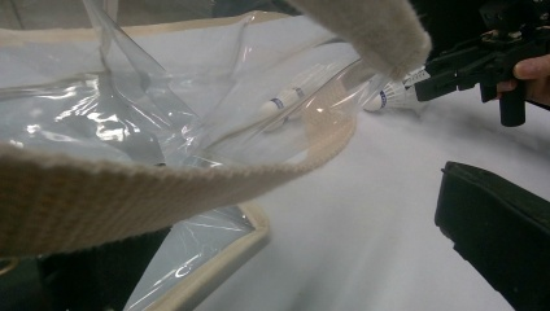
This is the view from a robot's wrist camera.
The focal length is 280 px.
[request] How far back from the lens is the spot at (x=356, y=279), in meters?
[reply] roughly 0.169 meters
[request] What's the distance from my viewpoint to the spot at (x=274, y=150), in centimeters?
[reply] roughly 24.9 centimeters
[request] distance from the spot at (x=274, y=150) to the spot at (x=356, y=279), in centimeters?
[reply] roughly 12.3 centimeters
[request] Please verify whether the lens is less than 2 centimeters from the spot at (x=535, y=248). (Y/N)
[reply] N
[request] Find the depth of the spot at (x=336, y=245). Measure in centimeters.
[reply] roughly 18.5 centimeters
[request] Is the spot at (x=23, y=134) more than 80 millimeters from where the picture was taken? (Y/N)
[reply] Y
